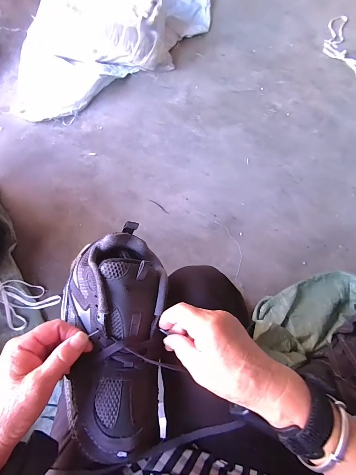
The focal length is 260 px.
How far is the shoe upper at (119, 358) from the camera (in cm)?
29.9
